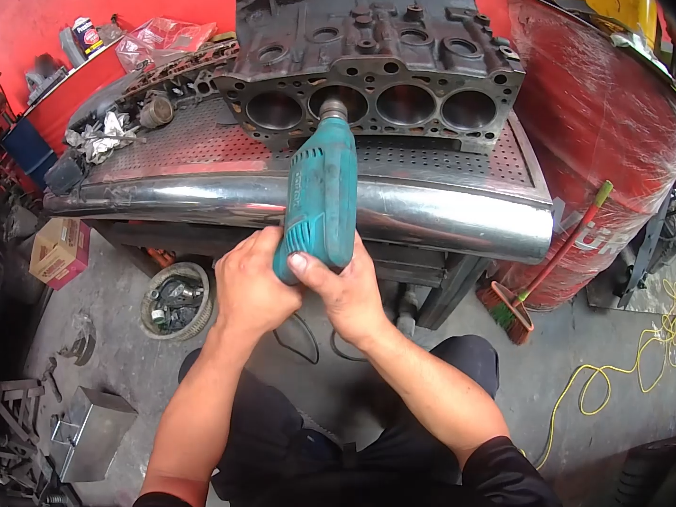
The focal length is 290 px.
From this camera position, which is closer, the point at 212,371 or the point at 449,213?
the point at 212,371

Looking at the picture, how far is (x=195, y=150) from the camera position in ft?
1.511

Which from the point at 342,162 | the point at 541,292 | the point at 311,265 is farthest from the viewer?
the point at 541,292

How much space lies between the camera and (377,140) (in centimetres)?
41.8

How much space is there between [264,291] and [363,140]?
278 millimetres

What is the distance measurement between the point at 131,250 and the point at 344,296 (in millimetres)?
1021

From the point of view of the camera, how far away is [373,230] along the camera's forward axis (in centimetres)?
37.9

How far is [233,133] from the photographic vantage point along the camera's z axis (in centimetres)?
47.9

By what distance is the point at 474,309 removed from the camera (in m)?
0.886

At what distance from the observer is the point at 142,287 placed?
1.057 meters

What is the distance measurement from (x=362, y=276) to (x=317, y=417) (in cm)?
69.0

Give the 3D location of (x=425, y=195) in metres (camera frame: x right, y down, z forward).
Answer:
(0.111, -0.073, 0.353)

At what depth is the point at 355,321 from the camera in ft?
0.879

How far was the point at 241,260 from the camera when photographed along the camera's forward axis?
0.878 feet

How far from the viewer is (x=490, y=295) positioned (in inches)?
33.23

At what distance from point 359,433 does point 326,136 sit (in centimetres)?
82.6

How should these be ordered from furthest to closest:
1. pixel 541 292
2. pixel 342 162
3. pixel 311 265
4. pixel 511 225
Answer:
1. pixel 541 292
2. pixel 511 225
3. pixel 342 162
4. pixel 311 265

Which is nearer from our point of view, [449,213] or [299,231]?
[299,231]

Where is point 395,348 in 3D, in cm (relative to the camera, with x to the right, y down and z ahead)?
(5.9, 9.4, 27.9)

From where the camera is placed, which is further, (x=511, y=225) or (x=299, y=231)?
(x=511, y=225)

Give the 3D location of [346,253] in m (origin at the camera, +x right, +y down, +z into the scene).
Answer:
(0.007, 0.000, 0.253)

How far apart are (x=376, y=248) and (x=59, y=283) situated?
5.589 ft

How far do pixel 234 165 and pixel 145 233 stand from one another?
50.3 cm
